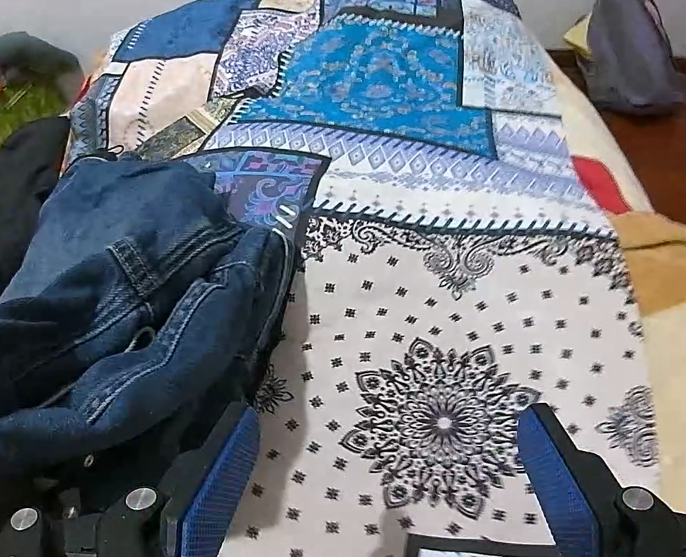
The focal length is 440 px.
Give the depth of pixel column 522, row 243 relative to the camera.
11.0 inches
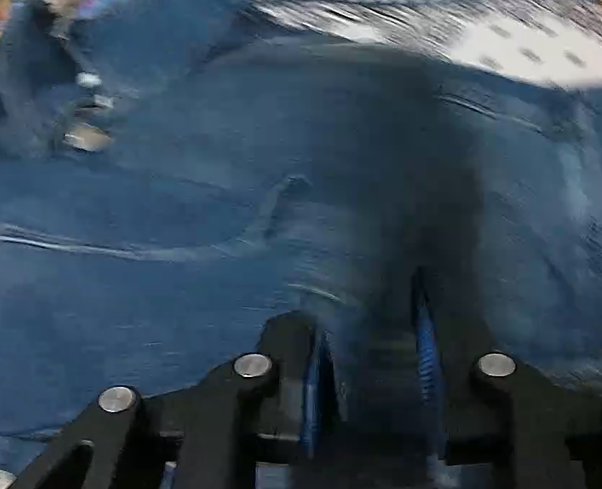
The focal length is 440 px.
Give the depth of pixel column 520, row 260 relative to the camera.
5.7 inches
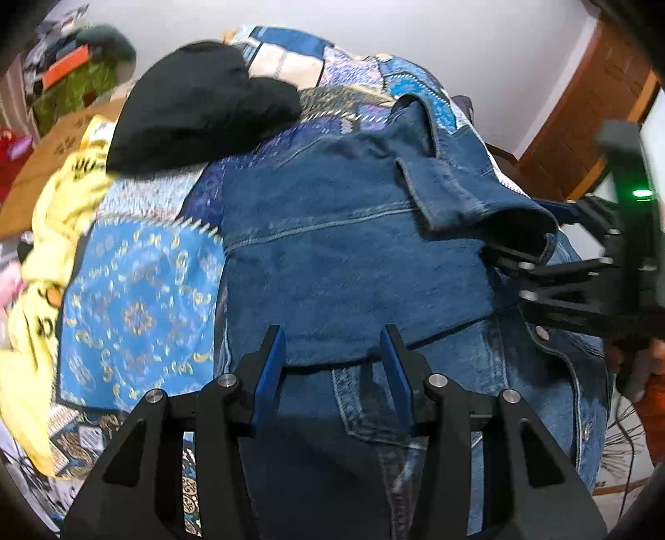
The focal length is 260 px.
Give the depth of pixel column 496, row 92 relative to the camera.
47.7 inches
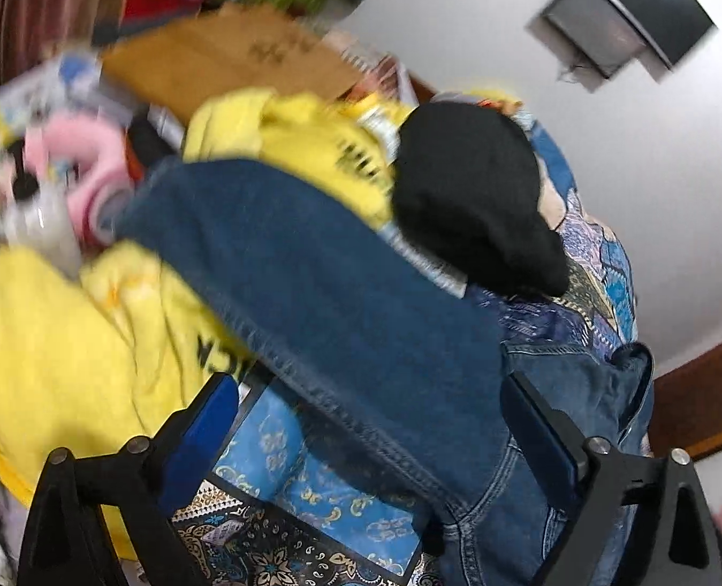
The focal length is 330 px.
Give the depth of pixel column 532, row 320 relative to the camera.
14.1 inches
